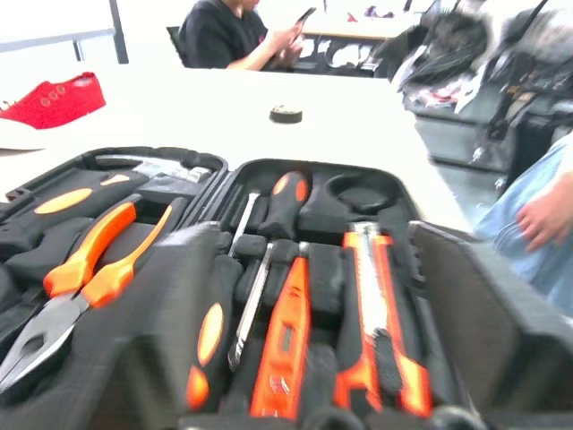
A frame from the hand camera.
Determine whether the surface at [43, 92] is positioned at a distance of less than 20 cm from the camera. no
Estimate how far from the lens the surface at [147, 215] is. about 25.3 cm
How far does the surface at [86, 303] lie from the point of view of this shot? about 17.1 cm
